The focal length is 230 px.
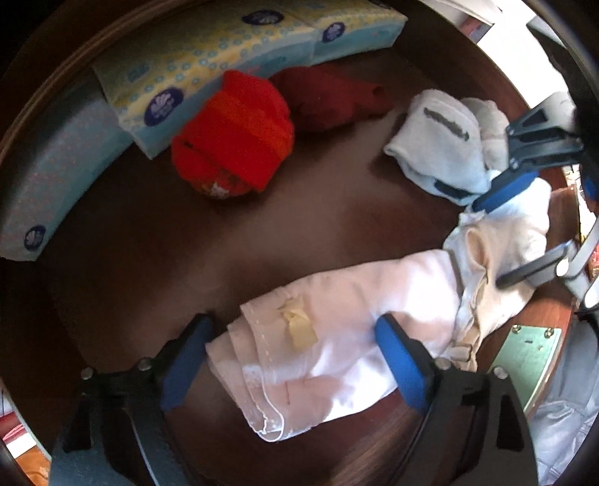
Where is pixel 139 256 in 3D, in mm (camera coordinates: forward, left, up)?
(137, 109, -3)

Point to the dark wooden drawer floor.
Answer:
(225, 243)

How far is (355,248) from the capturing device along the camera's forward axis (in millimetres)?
149

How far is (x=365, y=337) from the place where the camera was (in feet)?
0.367

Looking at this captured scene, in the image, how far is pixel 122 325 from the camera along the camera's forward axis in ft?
0.425

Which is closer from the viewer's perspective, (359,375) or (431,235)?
(359,375)

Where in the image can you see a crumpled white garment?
(517,239)

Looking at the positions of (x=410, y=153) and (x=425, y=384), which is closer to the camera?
(x=425, y=384)

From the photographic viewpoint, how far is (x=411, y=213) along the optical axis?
15.6cm

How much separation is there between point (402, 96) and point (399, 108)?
21 millimetres

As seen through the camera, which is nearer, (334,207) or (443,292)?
(443,292)

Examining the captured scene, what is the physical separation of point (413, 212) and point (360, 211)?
0.149 ft

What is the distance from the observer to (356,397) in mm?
105

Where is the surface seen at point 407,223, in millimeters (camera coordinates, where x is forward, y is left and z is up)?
(155, -85, 21)

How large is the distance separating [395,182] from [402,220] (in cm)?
3.0

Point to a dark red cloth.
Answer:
(330,101)

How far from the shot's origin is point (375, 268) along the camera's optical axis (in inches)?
4.93

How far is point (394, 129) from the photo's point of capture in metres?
0.162

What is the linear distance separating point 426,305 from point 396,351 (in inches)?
1.72

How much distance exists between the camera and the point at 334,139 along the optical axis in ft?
0.512
